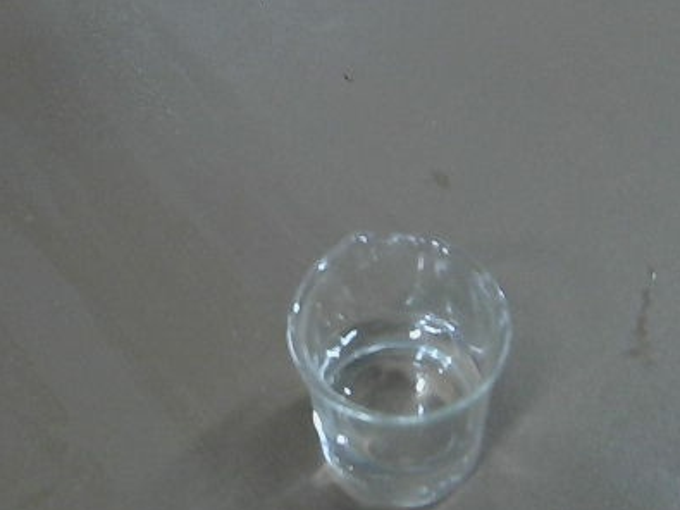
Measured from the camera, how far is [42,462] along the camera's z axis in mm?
232

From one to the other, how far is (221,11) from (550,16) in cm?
14.1

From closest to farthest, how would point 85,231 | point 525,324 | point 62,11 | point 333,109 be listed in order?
point 525,324
point 85,231
point 333,109
point 62,11

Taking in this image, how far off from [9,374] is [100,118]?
0.113 meters

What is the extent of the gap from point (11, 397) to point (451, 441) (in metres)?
0.134

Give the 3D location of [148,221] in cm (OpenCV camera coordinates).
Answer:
(-6.8, -1.2, 28.1)

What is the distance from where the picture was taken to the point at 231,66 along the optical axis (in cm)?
32.6

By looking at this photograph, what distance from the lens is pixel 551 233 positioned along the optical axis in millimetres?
269

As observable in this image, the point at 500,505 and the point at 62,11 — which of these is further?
the point at 62,11

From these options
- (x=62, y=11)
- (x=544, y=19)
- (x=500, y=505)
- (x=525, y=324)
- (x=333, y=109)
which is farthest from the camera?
(x=62, y=11)

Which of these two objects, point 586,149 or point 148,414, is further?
point 586,149

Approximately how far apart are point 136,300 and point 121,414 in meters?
0.040

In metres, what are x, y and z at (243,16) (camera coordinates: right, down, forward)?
(-0.042, -0.105, 0.344)

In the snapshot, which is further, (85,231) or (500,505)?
(85,231)

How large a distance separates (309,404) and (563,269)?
9.2 cm

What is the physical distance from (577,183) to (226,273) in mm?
124

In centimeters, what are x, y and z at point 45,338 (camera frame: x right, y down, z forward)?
(-9.6, 2.7, 25.6)

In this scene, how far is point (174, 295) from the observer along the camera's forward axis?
0.263 metres

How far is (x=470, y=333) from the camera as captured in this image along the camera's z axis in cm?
24.9

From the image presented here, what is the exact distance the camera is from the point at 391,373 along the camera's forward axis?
0.243 m

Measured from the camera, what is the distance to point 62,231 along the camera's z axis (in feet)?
0.921

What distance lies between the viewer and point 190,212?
0.925 feet

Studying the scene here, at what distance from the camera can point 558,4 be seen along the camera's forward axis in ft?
1.097
